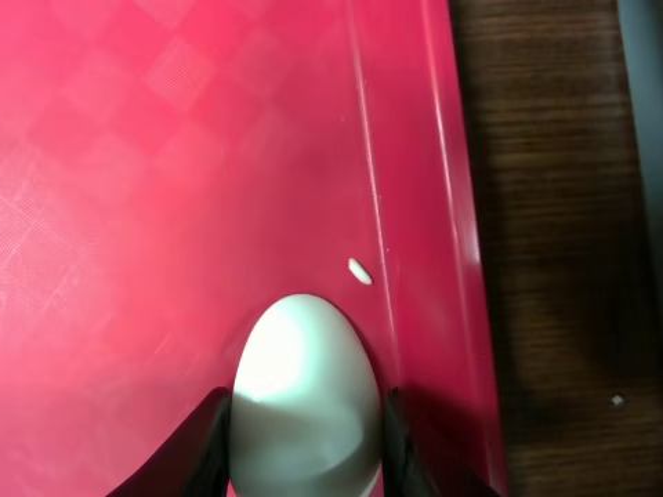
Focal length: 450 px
depth of the spoon near (303,373): 9.1 cm
point (605,407) depth estimate: 11.0 cm
estimated depth of point (656,446): 11.2 cm
point (235,130) camera range: 9.9 cm
point (115,189) distance from lens: 9.6 cm
lens-to-point (154,258) distance: 9.8 cm
point (365,366) z distance from camera: 9.7 cm
lens-to-point (177,238) distance: 9.8 cm
